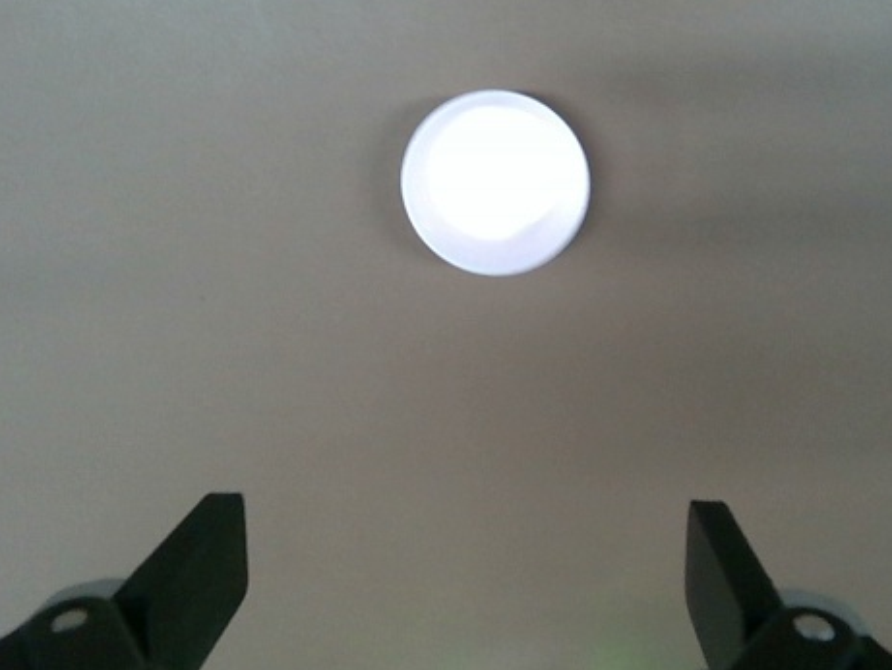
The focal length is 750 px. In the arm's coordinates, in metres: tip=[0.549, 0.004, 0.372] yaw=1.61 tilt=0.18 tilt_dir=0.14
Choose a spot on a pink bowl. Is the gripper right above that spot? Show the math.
Pink bowl: at (496, 181)
Going straight down, the gripper lands at: (489, 208)
Offset right in the picture: about 0.006 m
Offset up in the picture: about 0.019 m
Picture right, in the arm's axes = (cos(yaw), sin(yaw)) = (cos(1.61), sin(1.61)) = (-0.039, 0.999)
Picture up, in the arm's axes = (-sin(yaw), cos(yaw)) = (-0.999, -0.039)
Move = offset right * picture right + offset up * picture up = 0.006 * (-0.039, 0.999) + 0.019 * (-0.999, -0.039) = (-0.019, 0.005) m
Goal = tip + move = (0.549, 0.004) + (-0.019, 0.005) = (0.530, 0.009) m
Distance to move = sqrt((-0.019)^2 + 0.005^2) = 0.01965 m
Lined up (within 0.02 m)? 0.01965 < 0.02, so yes
